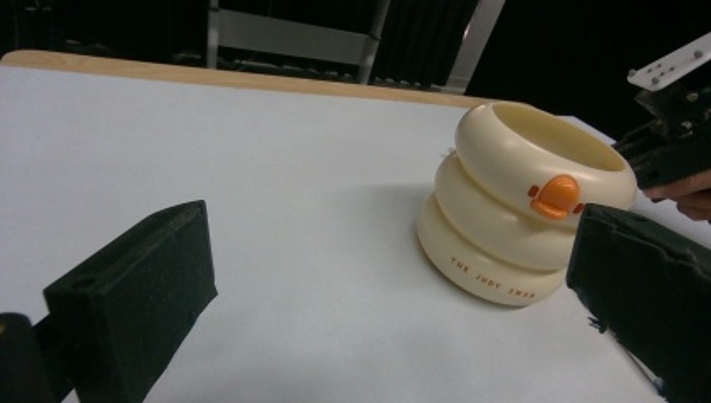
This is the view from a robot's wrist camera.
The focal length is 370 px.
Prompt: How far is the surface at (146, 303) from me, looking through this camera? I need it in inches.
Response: 2.4 inches from the camera.

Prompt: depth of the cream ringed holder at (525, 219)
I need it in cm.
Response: Depth: 18.8 centimeters.

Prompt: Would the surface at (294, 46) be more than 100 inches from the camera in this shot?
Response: No

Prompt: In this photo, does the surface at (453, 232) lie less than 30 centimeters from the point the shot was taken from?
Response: Yes

